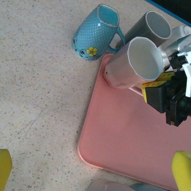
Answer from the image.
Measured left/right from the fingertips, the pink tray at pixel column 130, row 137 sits 8.8cm to the right.
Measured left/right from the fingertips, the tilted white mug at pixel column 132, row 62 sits 7.5cm to the right.
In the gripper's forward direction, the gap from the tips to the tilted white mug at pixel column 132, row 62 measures 22.8cm.
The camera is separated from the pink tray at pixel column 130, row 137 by 36.2cm.
